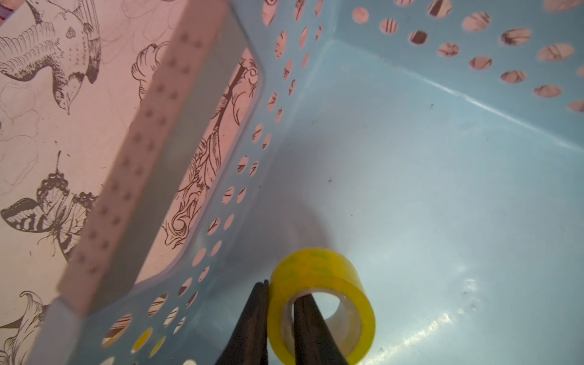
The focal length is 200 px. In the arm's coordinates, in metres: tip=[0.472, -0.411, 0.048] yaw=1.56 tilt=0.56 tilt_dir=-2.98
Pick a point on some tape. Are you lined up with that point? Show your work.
Tape: at (322, 278)
Spot straight below the gripper: (282, 294)
Error right in the picture ~ 0.017 m
Error up in the picture ~ 0.013 m
Picture right, in the arm's axes = (cos(yaw), sin(yaw)) = (cos(1.56), sin(1.56)) = (0.011, 1.000)
Picture up, in the arm's axes = (-sin(yaw), cos(yaw)) = (-1.000, 0.011)
Move = error right * picture right + error up * picture up = 0.017 * (0.011, 1.000) + 0.013 * (-1.000, 0.011) = (-0.013, 0.017) m
Goal = tip + move = (0.472, -0.411) + (-0.013, 0.017) = (0.459, -0.394) m
Length of the move = sqrt((-0.013)**2 + 0.017**2) = 0.021 m
Lined up (within 0.02 m)? 0.021 >= 0.02, so no
